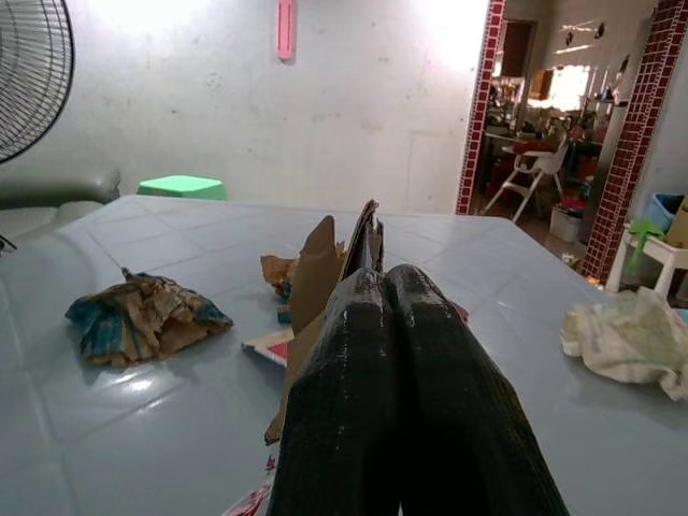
From where the picture was taken, point <627, 333> is about 390 mm away.
From the camera's viewpoint, the farther of point <115, 471> and point <253, 386> is point <253, 386>.
The estimated depth of point <63, 466> from the camera is 256 mm.
The depth of point <314, 360> is 66 mm.
